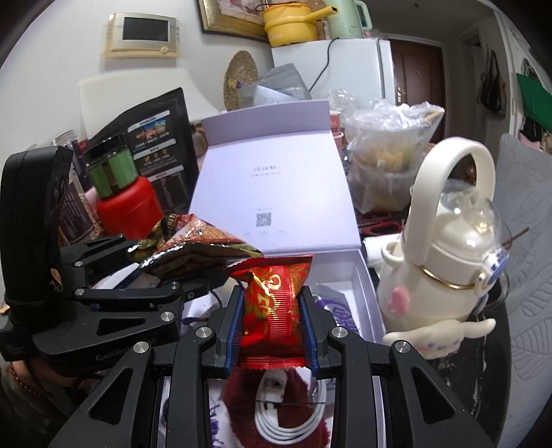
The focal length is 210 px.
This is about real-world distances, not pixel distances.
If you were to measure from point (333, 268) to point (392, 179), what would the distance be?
0.635 ft

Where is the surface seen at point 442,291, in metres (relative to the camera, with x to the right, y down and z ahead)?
(0.110, 0.036, 0.100)

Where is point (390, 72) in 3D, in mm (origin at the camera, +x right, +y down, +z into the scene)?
(457, -627, 542)

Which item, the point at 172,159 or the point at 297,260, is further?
the point at 172,159

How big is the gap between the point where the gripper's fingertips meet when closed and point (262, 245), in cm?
11.7

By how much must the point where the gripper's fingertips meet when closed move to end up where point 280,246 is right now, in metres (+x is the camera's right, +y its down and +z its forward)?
(0.009, -0.024, 0.109)

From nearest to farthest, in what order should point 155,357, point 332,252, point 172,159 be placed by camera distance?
point 155,357, point 332,252, point 172,159

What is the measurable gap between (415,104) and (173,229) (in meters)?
3.856

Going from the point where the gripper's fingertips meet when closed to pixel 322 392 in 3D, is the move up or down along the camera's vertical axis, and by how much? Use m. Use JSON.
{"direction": "down", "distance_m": 0.076}

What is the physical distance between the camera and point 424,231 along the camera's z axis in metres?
0.098

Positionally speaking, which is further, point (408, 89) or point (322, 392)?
point (408, 89)

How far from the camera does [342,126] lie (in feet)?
1.038

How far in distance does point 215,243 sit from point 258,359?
0.071 meters

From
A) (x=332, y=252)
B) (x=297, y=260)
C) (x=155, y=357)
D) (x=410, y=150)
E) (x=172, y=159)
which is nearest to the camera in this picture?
(x=155, y=357)

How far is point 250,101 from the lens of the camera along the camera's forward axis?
48.1 cm

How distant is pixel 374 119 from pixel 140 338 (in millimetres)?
370

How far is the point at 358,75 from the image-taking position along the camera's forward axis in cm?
60.9

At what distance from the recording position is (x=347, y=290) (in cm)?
24.4

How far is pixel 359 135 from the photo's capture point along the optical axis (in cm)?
28.0

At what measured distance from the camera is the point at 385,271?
0.155m

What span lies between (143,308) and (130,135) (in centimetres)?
33.5

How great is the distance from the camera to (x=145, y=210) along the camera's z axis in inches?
10.39

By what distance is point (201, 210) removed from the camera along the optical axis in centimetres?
28.5

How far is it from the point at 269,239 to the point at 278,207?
4.4cm

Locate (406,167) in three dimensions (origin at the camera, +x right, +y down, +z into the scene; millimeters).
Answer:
(227, -115, 294)

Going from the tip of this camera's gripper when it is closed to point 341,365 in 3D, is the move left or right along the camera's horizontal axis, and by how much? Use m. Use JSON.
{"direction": "right", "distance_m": 0.024}

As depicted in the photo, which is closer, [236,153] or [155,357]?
[155,357]
